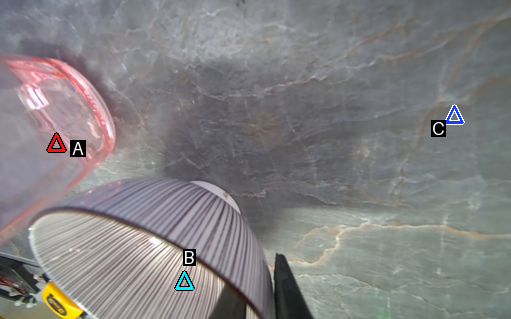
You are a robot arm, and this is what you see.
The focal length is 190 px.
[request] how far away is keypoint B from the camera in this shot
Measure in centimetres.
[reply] About 13.7 centimeters.
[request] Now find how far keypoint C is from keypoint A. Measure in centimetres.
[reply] About 16.9 centimeters.
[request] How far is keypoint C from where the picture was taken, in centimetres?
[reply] About 7.3 centimeters.
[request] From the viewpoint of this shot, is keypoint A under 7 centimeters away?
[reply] No.
